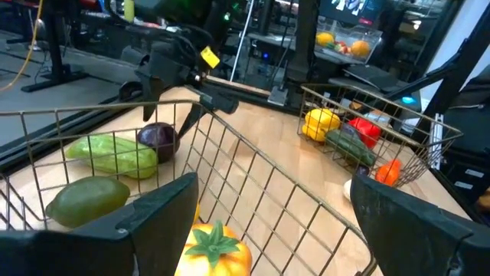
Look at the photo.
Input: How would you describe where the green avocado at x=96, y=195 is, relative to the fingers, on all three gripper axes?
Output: Left: 17.5 centimetres; down: 9.2 centimetres; forward: 13.4 centimetres.
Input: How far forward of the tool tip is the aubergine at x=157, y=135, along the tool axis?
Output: 27.7 centimetres.
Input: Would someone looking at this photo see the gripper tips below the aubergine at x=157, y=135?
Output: Yes.
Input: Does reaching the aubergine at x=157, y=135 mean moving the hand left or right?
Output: Left.
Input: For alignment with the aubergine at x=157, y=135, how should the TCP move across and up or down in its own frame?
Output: Left: 15.5 centimetres; down: 7.2 centimetres.
